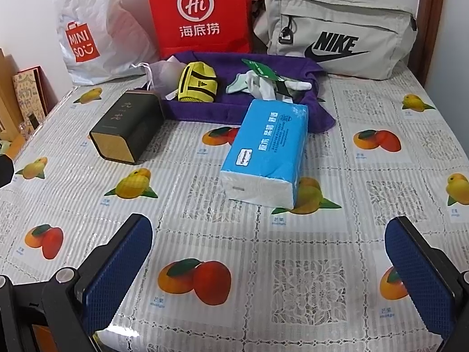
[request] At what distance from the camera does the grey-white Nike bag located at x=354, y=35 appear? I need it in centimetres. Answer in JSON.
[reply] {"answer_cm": 54.6}
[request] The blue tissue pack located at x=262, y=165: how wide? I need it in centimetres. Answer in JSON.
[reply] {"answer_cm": 9.0}
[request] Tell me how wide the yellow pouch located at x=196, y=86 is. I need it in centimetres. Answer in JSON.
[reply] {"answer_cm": 7.3}
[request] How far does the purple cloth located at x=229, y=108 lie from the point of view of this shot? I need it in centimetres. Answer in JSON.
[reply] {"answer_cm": 45.5}
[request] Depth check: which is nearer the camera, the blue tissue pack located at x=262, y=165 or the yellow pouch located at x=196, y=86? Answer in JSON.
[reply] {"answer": "blue tissue pack"}
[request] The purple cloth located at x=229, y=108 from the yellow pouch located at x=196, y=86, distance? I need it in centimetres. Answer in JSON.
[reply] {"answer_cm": 9.5}
